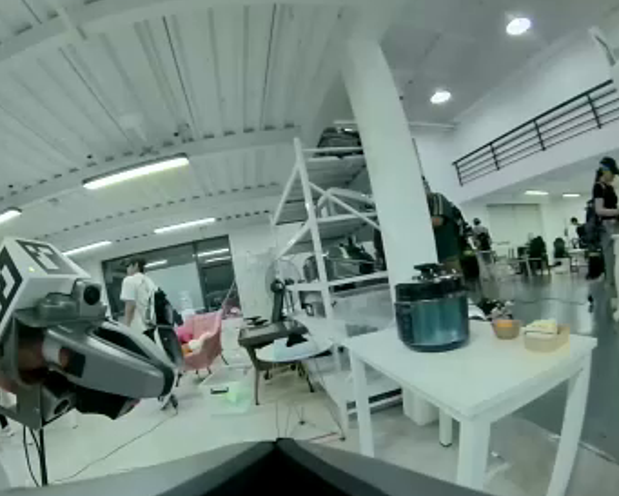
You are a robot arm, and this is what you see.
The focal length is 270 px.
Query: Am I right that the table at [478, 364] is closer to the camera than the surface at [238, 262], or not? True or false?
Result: True
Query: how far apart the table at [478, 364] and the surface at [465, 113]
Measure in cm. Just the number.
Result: 863.3
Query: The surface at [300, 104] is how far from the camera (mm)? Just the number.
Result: 2981
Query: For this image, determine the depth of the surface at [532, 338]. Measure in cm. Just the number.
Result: 69.6
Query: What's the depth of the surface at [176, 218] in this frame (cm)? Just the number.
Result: 521.7
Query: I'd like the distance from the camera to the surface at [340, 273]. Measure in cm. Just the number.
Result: 189.9
